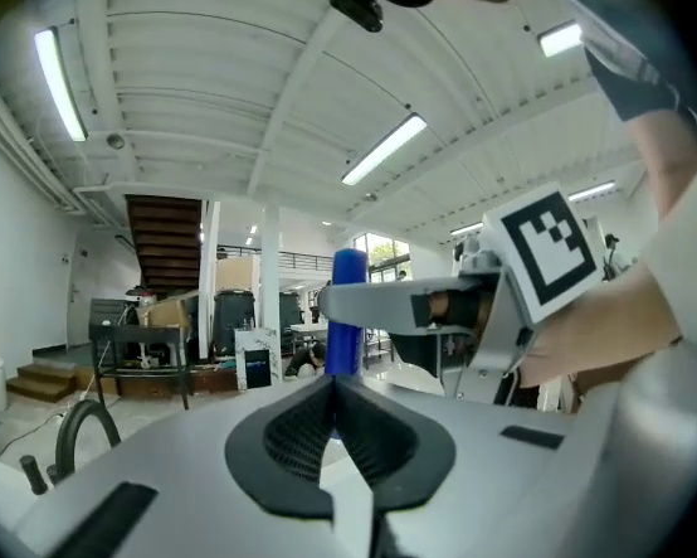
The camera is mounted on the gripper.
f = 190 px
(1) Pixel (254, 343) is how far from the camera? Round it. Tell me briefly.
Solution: 1.8 m, roughly.
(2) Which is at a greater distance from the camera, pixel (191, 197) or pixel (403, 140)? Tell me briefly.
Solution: Pixel (191, 197), by depth.
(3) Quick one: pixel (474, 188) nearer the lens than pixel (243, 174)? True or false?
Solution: False
